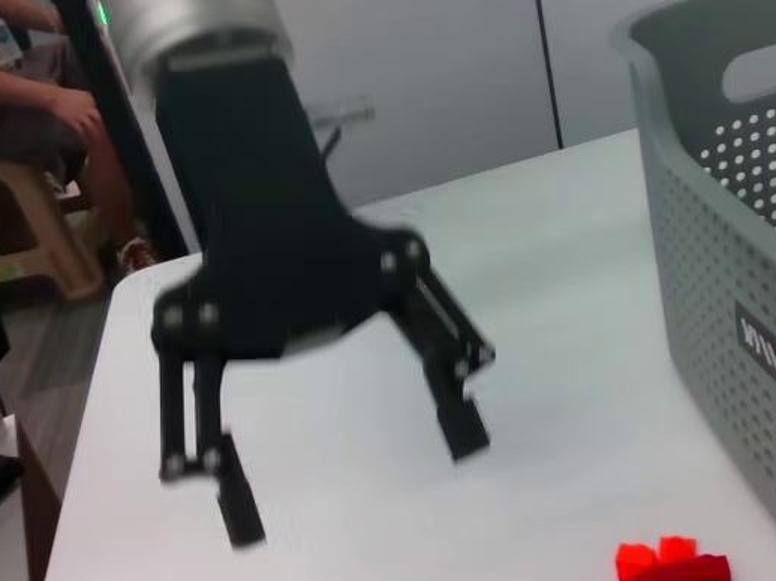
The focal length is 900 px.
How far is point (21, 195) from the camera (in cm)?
228.3
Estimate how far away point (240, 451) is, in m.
0.534
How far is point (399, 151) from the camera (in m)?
0.913
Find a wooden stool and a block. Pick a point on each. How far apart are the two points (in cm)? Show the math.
Wooden stool: pixel (36, 219), depth: about 231.1 cm
Block: pixel (673, 572), depth: about 38.0 cm
Difference in the image plane: about 116.6 cm
Depth difference = 231.1 - 38.0 = 193.1 cm
Distance = sqrt(difference in the image plane^2 + depth difference^2) = sqrt(116.6^2 + 193.1^2) = 225.6 cm
